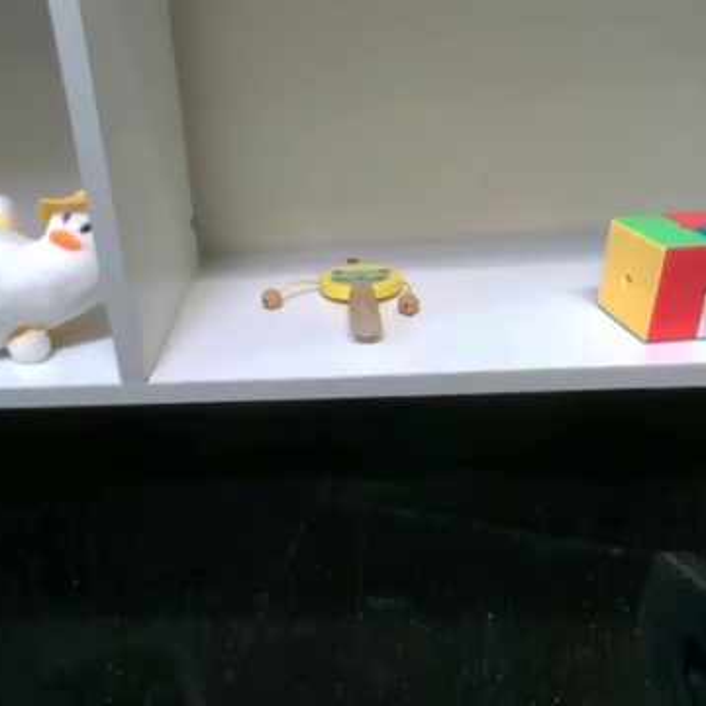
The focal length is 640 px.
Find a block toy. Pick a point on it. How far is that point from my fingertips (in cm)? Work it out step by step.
Where the fingertips would meet: pixel (267, 556), depth ~ 9.9 cm
Block toy: pixel (685, 257), depth ~ 29.8 cm
Forward = object depth - fingertip depth = 29.8 - 9.9 = 19.9 cm
Right of the fingertips ~ 19.6 cm
Down from the fingertips ~ -7.8 cm
Straight-line distance = sqrt(forward**2 + right**2 + down**2) = sqrt(19.9**2 + 19.6**2 + (-7.8)**2) = 29.0 cm
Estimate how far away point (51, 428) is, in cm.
45.4
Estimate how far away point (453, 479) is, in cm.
37.0
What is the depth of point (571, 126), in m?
0.442
